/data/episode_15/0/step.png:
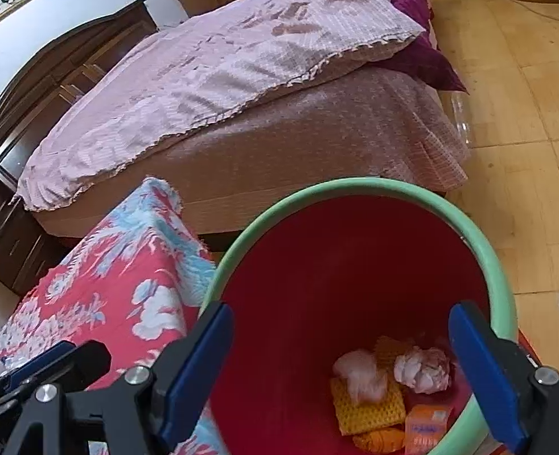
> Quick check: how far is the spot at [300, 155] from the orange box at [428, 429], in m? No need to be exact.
0.53 meters
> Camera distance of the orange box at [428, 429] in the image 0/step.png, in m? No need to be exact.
0.30 meters
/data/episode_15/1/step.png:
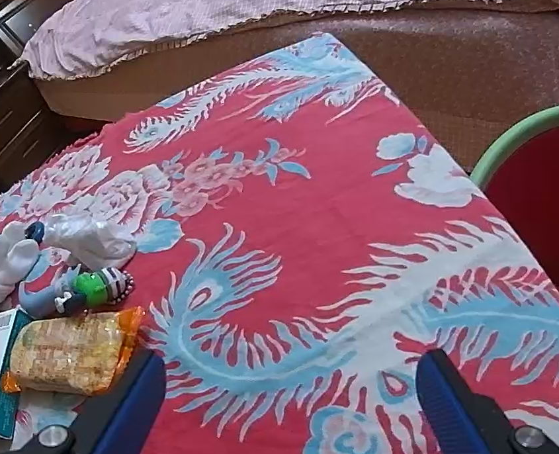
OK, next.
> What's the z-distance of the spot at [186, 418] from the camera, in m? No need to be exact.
0.17 meters
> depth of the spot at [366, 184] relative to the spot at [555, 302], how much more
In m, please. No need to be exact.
0.08 meters
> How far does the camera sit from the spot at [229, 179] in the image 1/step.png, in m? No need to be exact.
0.27 meters
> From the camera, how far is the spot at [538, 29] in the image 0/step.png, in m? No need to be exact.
1.14 meters
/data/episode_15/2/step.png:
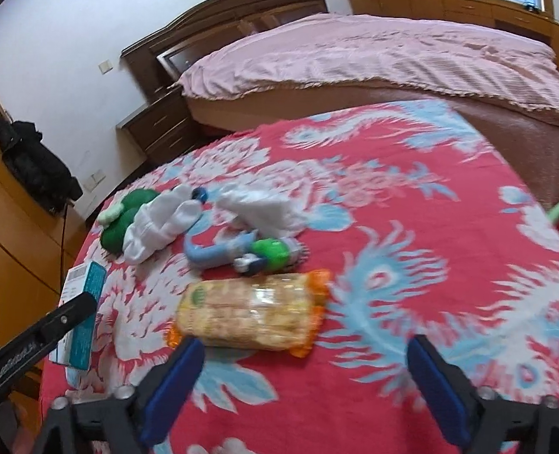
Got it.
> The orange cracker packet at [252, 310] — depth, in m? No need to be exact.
0.14 meters
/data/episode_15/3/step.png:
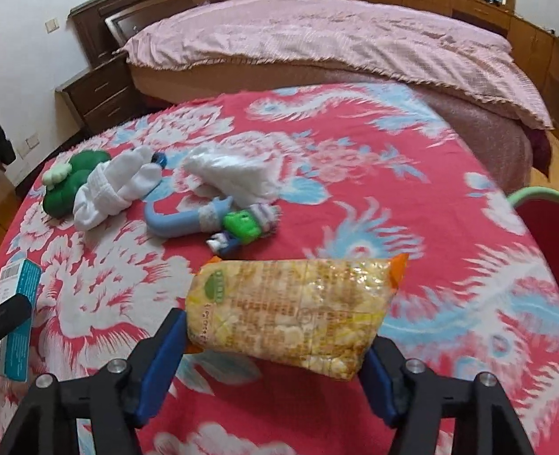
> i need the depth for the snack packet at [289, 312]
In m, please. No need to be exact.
0.10 meters
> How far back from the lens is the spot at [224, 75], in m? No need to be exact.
0.89 meters
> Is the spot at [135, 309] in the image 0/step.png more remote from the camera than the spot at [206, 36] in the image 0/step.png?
No
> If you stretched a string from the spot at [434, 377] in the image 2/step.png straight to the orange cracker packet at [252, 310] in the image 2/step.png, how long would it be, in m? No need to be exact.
0.10 meters
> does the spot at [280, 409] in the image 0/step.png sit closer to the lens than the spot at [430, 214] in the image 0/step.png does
No
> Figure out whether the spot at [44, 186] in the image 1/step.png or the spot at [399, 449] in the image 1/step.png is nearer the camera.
The spot at [399, 449] in the image 1/step.png
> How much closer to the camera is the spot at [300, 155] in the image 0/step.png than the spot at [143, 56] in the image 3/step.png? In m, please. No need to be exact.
0.46 meters
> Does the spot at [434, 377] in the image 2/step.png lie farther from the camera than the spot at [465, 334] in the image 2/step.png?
No
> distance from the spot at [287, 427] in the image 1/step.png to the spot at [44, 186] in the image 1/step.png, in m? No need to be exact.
0.36 meters
